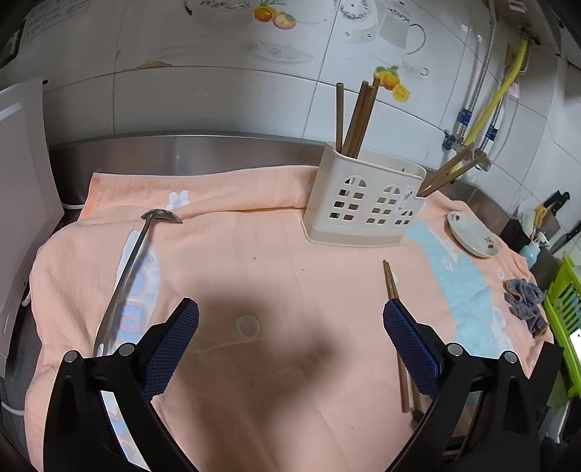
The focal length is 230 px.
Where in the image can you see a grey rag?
[524, 304]

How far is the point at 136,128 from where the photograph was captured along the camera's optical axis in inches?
10.96

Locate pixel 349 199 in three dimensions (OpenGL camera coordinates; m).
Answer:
(0.081, 0.050, -0.306)

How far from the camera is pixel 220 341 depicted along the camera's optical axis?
202 millimetres

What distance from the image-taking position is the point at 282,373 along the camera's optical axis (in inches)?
7.51

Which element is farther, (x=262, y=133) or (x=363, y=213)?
(x=262, y=133)

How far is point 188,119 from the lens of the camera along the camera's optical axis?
0.30 metres

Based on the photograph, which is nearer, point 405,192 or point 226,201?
point 405,192

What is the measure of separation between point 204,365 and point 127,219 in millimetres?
211

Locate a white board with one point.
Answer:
(11, 218)

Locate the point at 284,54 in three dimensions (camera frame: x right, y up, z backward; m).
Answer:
(-0.009, 0.275, -0.271)

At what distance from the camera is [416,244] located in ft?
1.37

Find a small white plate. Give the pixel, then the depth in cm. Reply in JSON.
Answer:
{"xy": [474, 239], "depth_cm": 49.2}

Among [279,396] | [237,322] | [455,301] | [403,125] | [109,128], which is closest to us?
[279,396]

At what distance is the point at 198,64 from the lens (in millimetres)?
248

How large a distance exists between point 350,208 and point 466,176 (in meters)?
0.56

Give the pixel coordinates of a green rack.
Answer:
(566, 326)

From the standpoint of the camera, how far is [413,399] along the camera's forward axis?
0.18 m

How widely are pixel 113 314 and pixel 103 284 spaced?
3.8 centimetres

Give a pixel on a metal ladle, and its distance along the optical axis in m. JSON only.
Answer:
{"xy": [124, 273], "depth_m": 0.203}

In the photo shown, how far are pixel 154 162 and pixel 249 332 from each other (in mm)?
286

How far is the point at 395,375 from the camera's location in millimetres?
203
